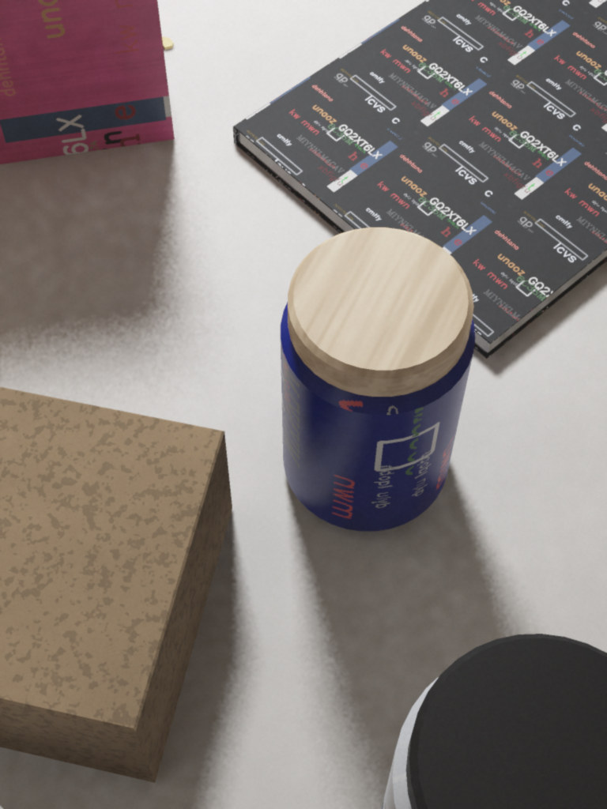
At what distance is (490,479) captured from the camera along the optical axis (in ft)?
1.67

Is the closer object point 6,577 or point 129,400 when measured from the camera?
point 6,577

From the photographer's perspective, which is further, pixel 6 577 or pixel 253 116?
pixel 253 116

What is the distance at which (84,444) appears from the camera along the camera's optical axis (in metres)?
0.44

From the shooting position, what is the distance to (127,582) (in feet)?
1.37

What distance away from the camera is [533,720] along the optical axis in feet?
1.05

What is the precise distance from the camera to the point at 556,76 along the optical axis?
1.998 feet

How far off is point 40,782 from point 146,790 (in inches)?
1.49

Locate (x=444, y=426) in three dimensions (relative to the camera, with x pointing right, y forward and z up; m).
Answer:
(0.050, 0.440, -0.008)

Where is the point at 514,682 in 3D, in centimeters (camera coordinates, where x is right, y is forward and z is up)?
(5.5, 32.6, -7.2)

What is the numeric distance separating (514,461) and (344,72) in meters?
0.22

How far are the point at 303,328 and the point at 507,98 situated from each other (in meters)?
0.25

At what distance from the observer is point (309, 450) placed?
453mm

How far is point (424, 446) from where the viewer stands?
44.1 centimetres

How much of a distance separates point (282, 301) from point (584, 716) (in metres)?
0.28

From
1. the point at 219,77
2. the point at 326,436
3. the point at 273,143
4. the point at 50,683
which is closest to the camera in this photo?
the point at 50,683

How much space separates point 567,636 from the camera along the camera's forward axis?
0.47m
